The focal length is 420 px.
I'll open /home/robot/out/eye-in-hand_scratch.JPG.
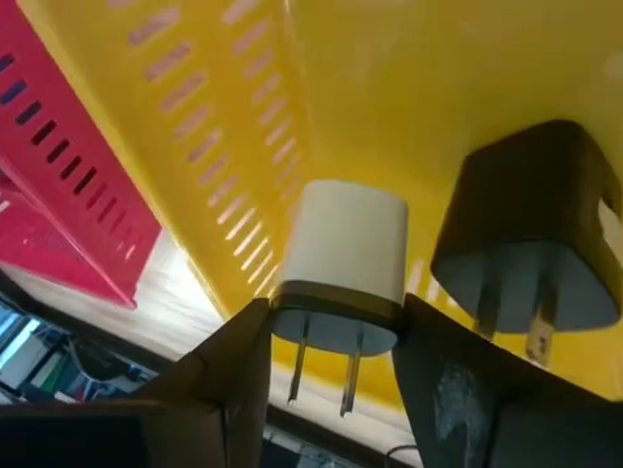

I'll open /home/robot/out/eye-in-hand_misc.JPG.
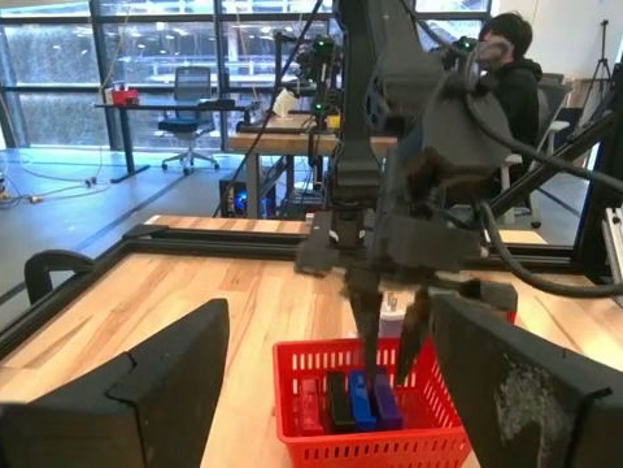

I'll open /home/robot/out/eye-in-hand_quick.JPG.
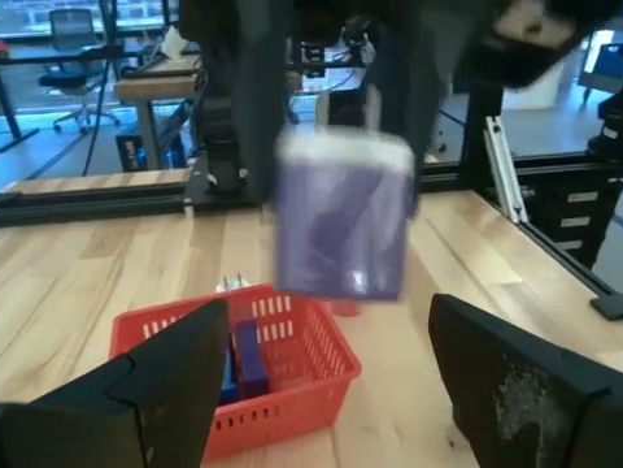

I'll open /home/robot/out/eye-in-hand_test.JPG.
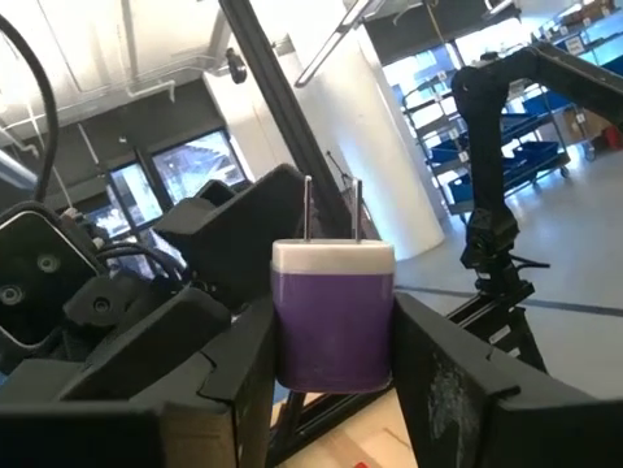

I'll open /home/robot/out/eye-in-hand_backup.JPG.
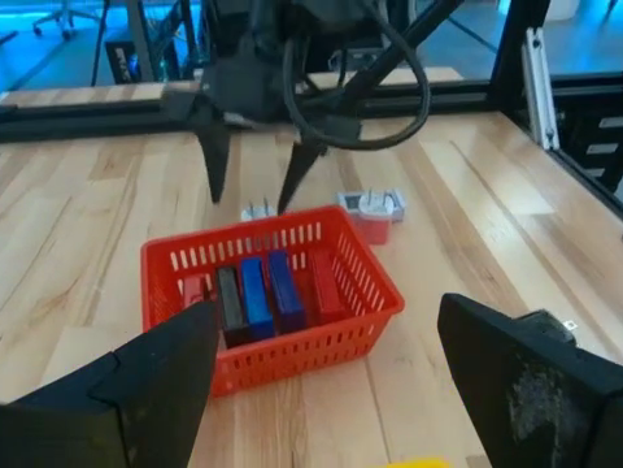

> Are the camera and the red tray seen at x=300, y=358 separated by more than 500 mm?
no
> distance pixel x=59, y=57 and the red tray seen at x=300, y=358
4220 mm
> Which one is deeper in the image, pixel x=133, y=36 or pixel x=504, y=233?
pixel x=133, y=36
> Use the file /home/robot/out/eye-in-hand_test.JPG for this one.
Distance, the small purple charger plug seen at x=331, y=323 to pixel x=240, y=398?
38 mm
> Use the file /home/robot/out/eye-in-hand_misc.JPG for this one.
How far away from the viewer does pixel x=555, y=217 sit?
3245 mm
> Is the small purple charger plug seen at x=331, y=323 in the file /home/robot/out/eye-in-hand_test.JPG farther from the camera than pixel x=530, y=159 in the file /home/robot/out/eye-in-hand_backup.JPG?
no
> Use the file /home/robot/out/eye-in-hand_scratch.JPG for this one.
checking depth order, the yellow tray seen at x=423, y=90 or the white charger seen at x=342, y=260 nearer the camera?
the white charger
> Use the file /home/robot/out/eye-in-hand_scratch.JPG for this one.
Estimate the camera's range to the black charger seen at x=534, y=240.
85 mm
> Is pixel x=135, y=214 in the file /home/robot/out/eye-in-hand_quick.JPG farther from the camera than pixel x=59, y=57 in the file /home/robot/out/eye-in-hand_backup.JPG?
no
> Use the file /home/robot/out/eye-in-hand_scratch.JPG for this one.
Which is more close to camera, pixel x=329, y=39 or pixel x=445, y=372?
pixel x=445, y=372
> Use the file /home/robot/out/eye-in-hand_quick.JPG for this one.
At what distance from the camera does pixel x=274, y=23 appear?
111 mm
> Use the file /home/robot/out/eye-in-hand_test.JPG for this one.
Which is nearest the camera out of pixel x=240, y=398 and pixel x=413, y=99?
pixel x=240, y=398
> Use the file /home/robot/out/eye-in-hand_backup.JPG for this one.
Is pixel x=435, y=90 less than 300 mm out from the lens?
no
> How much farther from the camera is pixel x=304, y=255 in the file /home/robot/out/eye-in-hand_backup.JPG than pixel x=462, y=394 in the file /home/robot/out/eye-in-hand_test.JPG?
274 mm
